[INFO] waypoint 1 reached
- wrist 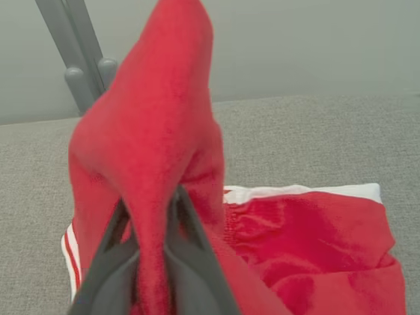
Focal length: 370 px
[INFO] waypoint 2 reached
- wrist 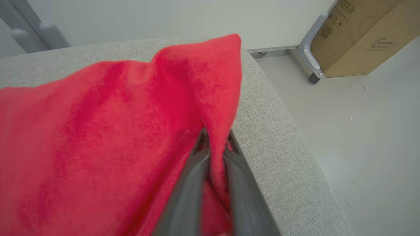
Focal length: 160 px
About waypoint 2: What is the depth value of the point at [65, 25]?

Looking through the camera, the point at [65, 25] is about 16 inches away.

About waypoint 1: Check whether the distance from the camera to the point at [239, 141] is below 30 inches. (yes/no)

yes

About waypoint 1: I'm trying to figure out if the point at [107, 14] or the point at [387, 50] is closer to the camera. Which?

Of the point at [107, 14] and the point at [387, 50], the lower depth value goes to the point at [107, 14].

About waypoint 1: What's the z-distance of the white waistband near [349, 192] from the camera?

From the lens, the white waistband near [349, 192] is about 11 inches away.

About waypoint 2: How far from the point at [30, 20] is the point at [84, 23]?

The segment joining the point at [84, 23] and the point at [30, 20] has a length of 5 inches.

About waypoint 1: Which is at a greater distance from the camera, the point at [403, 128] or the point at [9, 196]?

Of the point at [403, 128] and the point at [9, 196], the one farther from the camera is the point at [403, 128].

